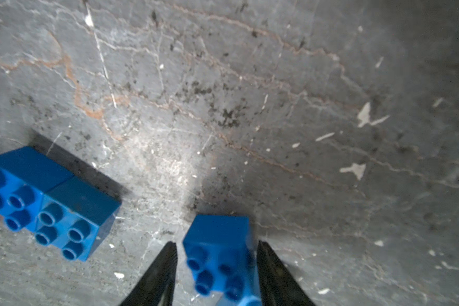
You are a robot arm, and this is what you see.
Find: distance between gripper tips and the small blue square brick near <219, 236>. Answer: approximately 1.3 cm
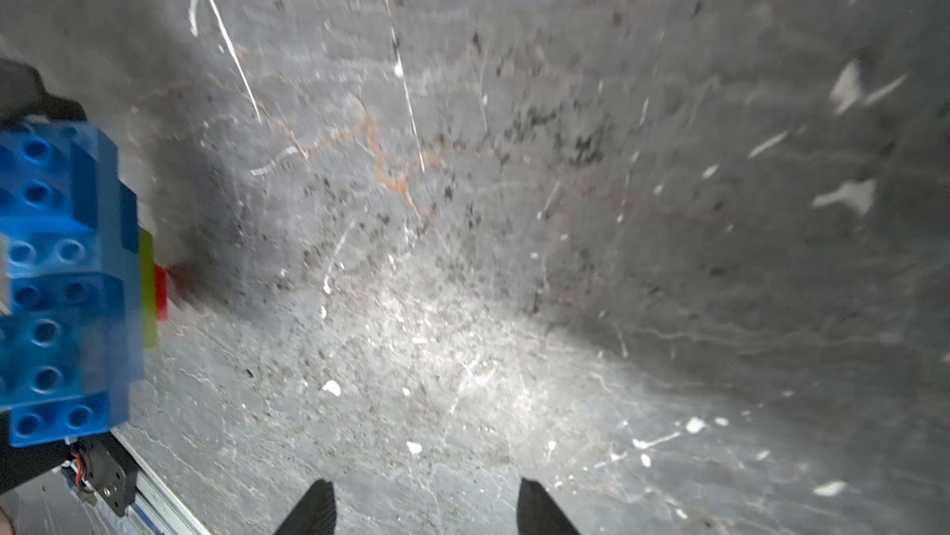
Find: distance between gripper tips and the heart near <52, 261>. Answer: approximately 16.4 cm
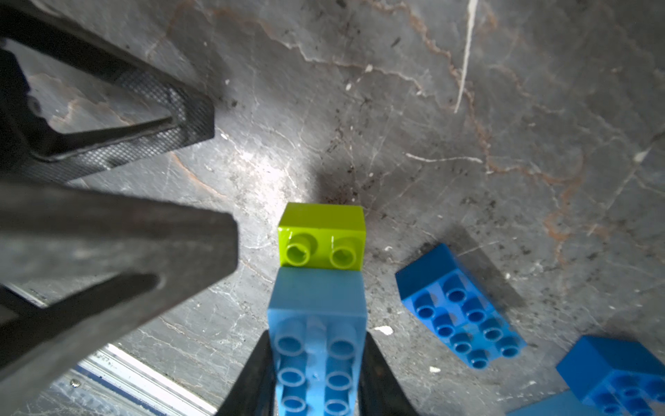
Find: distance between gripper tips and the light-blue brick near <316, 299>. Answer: approximately 2.8 cm
